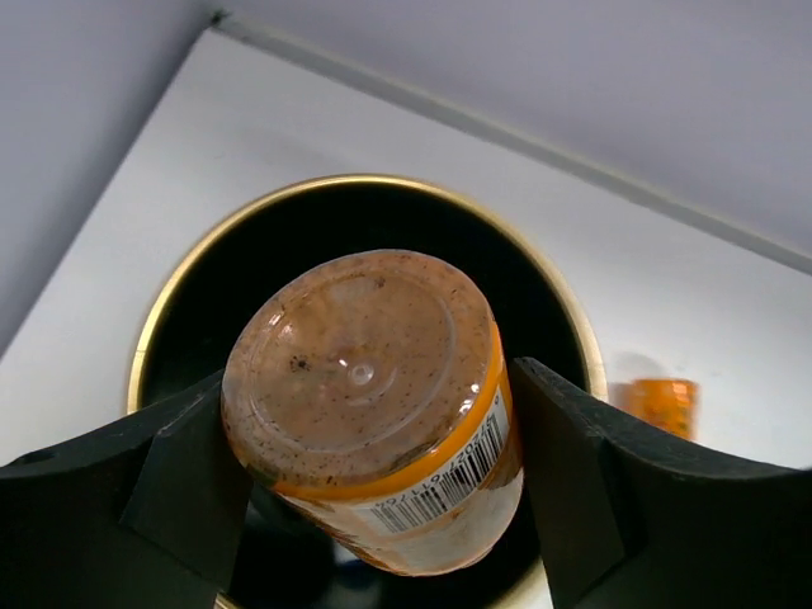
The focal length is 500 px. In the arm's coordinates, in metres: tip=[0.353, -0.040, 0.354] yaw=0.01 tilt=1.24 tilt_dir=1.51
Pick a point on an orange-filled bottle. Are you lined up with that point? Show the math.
Orange-filled bottle: pixel (368, 409)
Spot straight below the gripper: (390, 365)
Error right in the image: about -0.012 m
Error up in the image: about -0.020 m
Image right, in the arm's axes = (cos(yaw), sin(yaw)) = (cos(0.01), sin(0.01)) = (1.000, 0.010)
Image up, in the arm's axes = (-sin(yaw), cos(yaw)) = (-0.010, 1.000)
Move = error right * image right + error up * image up = -0.012 * (1.000, 0.010) + (-0.020) * (-0.010, 1.000) = (-0.012, -0.020) m
Target = tip + move = (0.353, -0.040) + (-0.012, -0.020) = (0.341, -0.060) m
Length of the move = sqrt((-0.012)^2 + (-0.020)^2) = 0.023 m
Lined up (within 0.02 m)? 0.023 >= 0.02, so no
